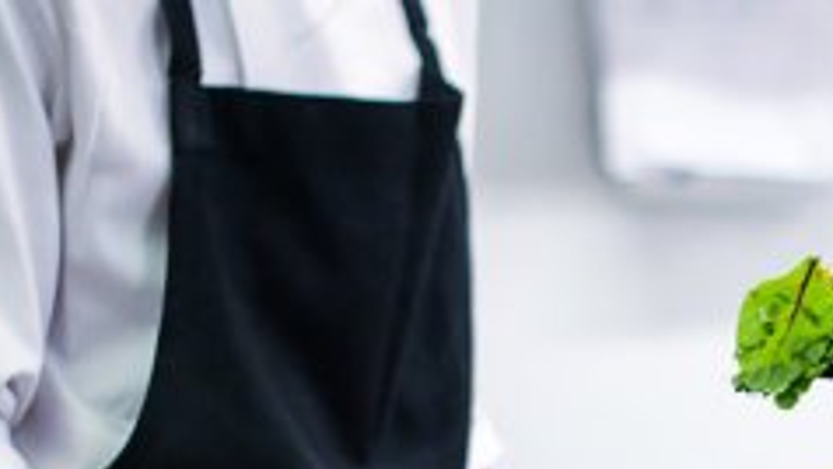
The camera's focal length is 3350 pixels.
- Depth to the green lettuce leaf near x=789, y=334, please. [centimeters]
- 144.3 cm.
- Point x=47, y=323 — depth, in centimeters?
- 167.1 cm.
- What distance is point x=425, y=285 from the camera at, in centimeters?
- 183.2 cm.
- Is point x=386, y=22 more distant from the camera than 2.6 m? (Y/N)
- N.
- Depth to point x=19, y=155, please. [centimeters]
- 162.2 cm.
